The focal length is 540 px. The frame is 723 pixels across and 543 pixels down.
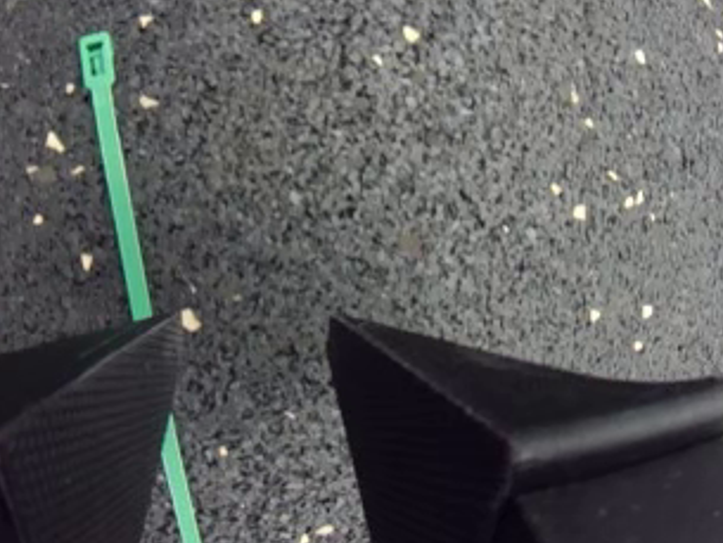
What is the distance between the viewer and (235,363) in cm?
13.2

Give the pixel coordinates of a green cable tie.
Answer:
[119, 212]

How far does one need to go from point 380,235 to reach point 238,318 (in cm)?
4.1

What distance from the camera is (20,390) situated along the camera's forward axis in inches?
2.46

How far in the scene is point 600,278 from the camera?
152mm

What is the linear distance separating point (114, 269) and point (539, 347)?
0.117 m

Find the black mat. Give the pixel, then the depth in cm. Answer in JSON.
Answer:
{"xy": [477, 93], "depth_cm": 14.0}

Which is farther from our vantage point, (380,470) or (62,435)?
(380,470)

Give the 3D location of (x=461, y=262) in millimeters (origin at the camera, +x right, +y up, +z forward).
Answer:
(27, 2, 142)

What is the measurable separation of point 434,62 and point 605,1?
0.070 meters

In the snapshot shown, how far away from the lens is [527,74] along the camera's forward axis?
143 millimetres

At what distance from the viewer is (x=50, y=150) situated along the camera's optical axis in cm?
11.8

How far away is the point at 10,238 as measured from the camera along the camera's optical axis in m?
0.117

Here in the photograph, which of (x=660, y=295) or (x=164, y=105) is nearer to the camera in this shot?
(x=164, y=105)

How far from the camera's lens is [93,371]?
0.079m

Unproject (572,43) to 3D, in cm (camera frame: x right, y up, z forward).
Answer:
(6.8, 6.6, 14.6)

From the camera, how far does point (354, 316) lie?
137 millimetres

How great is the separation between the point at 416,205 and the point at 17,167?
0.343ft
